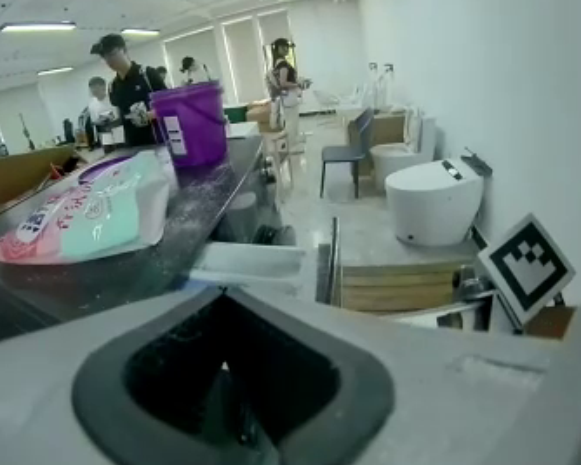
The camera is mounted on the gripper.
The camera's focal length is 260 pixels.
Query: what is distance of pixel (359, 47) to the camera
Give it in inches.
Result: ~153.7 in
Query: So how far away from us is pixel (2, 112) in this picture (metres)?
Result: ~2.229 m
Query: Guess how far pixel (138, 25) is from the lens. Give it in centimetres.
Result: ~306.3 cm
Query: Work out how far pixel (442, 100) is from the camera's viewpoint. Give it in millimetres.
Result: ~2030 mm
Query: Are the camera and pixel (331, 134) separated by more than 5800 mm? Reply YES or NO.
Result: NO
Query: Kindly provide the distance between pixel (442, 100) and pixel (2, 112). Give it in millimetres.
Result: ~5867 mm
